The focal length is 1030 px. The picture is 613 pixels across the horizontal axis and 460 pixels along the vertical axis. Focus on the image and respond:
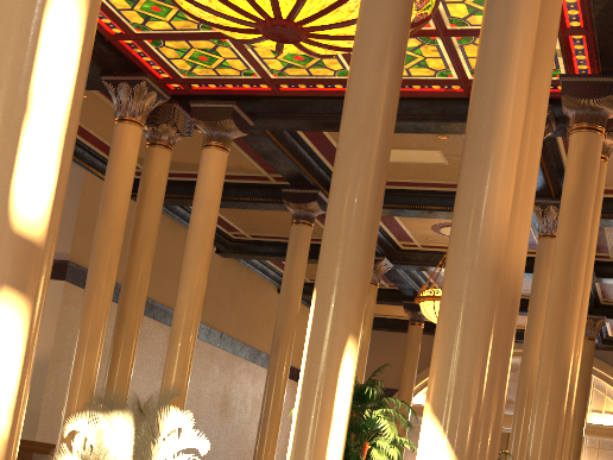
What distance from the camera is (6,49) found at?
3351mm

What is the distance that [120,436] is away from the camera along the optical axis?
12.4m

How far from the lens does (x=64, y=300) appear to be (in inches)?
675

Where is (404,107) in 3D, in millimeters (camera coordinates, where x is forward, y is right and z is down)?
(13314, 1215, -1495)

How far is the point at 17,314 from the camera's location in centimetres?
320

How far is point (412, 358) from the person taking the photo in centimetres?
2387

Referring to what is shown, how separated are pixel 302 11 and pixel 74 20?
6.99m

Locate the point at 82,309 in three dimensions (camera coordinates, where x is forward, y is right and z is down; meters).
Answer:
(12.65, -2.71, 0.98)

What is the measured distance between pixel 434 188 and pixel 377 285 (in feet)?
13.6

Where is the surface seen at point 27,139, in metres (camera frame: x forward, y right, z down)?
(3.30, -0.87, -0.27)

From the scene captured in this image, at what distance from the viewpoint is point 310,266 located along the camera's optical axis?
2372 cm

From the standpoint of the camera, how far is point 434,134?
1448 cm

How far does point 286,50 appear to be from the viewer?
11324 millimetres

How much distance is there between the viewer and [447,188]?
16.6 meters

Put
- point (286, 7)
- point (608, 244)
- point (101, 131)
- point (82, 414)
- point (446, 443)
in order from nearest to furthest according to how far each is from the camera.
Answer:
point (446, 443), point (286, 7), point (82, 414), point (101, 131), point (608, 244)

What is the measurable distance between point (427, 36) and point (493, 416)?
18.8 feet

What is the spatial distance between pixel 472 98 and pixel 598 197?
573 cm

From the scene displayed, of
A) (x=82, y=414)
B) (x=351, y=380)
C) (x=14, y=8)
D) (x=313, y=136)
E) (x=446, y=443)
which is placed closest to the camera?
(x=14, y=8)

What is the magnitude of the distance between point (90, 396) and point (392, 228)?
27.8 feet

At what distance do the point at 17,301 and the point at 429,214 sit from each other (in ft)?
46.6

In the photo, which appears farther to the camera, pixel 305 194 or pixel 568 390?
pixel 305 194

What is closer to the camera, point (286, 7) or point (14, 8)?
point (14, 8)

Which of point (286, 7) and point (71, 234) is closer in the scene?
point (286, 7)
